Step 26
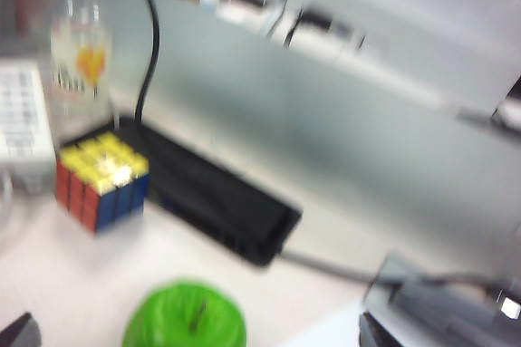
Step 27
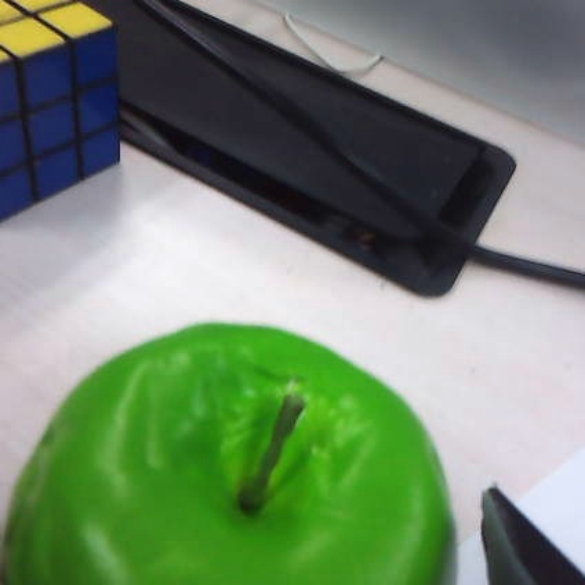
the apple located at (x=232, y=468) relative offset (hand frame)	0.0 inches left, 0.1 inches up, 0.1 inches forward
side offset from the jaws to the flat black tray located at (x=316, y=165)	0.6 inches right
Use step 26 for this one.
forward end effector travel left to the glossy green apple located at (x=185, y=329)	3.7 inches
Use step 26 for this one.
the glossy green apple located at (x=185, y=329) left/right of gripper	left
